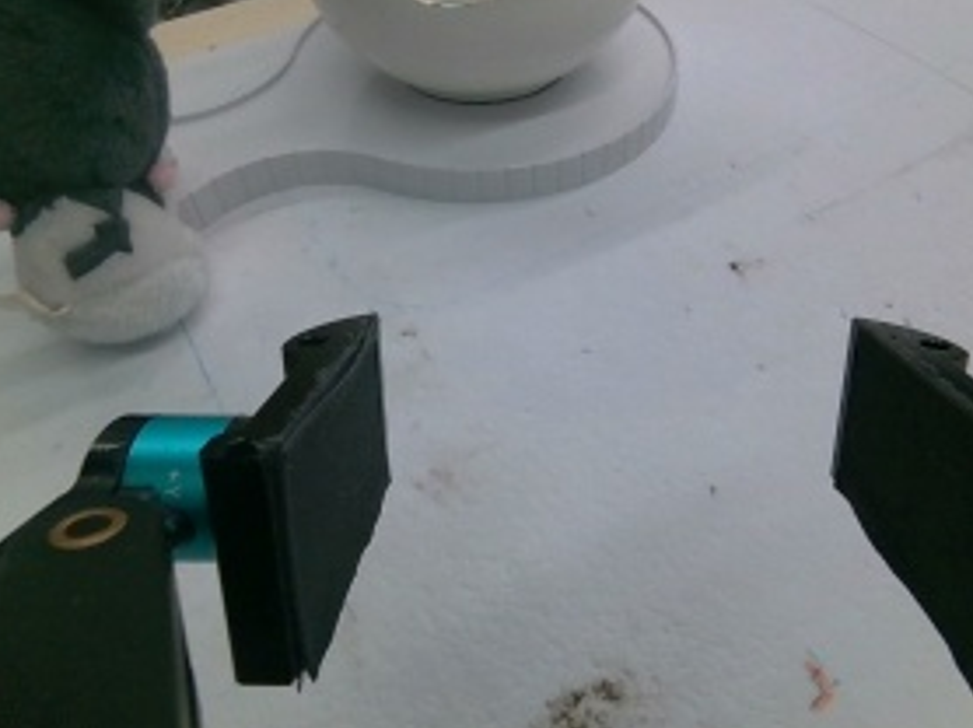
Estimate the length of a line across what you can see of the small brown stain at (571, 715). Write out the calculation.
True size ≈ 1.4 cm
Edge pixels: (547, 715), (610, 715)
Size in pixels = 610 - 547 = 63 px
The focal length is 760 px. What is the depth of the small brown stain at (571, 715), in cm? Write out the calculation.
Depth = focal length * true size / size in pixels = 760 * 1.4 / 63 = 16.9 cm
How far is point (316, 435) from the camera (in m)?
0.080
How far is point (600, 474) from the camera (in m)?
0.212
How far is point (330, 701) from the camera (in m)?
0.173
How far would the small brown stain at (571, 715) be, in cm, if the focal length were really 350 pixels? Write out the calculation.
Depth = focal length * true size / size in pixels = 350 * 1.4 / 63 = 7.8 cm
